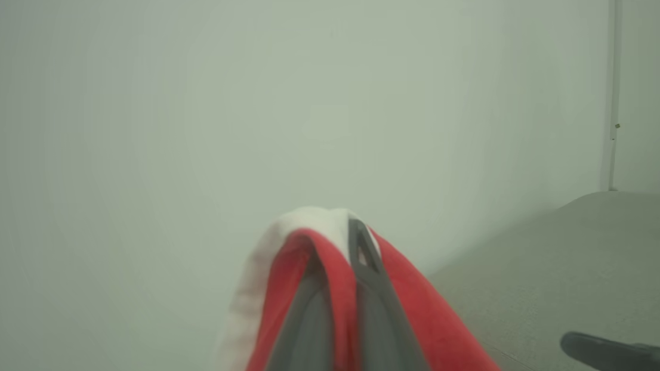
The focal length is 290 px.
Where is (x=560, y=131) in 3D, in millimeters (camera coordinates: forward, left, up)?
(1033, -858, 205)

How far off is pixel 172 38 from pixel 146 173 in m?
0.213

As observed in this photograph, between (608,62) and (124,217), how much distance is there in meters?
1.446

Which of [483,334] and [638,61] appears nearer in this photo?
[483,334]

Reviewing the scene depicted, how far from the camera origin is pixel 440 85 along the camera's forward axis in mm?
737

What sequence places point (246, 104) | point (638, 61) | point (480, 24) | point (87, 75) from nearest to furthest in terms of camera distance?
point (87, 75), point (246, 104), point (480, 24), point (638, 61)

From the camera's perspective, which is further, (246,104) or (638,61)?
(638,61)

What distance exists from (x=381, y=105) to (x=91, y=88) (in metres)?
0.519

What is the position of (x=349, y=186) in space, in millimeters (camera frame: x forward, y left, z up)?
(667, -46, -3)

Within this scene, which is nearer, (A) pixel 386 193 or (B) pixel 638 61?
(A) pixel 386 193

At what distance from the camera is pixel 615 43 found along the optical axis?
3.004 feet

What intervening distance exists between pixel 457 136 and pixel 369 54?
0.340 m

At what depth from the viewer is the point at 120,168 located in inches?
18.21

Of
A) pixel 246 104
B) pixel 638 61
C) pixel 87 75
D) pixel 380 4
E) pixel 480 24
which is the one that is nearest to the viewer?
pixel 87 75

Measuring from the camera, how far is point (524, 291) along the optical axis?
1.799 feet

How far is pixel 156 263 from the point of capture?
1.641 ft

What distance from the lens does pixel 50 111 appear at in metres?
0.416

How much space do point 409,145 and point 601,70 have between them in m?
0.831

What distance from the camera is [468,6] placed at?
738 mm

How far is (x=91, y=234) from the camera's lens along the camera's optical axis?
45.3cm

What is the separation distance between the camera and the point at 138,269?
48.8 centimetres

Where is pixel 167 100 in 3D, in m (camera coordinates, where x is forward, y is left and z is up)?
(0.482, 0.255, 0.134)

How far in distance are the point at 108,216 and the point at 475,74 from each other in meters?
0.876
